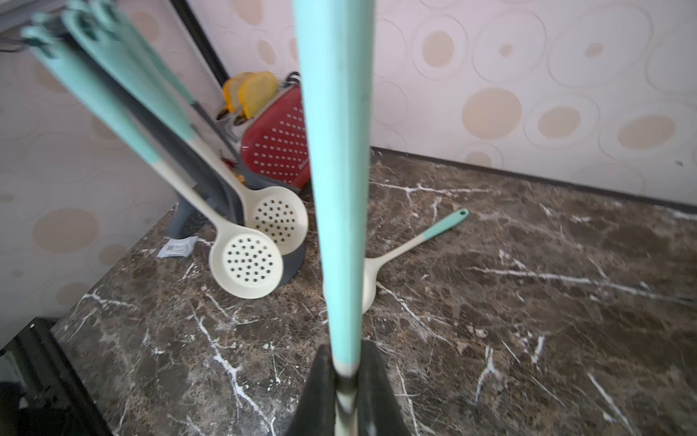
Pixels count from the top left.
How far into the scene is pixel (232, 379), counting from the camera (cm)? 40.0 centimetres.
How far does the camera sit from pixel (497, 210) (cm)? 46.9 centimetres.
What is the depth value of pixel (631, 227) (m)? 0.399 metres.
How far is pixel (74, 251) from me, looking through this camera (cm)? 60.1 centimetres.
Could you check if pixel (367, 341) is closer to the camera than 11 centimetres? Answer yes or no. Yes.
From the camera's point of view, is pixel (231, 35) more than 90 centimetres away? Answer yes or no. No.
